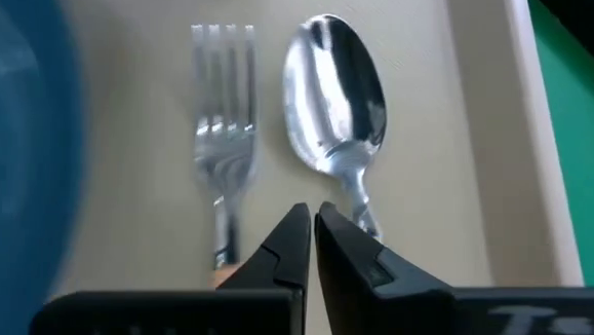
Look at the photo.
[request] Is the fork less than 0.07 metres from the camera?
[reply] No.
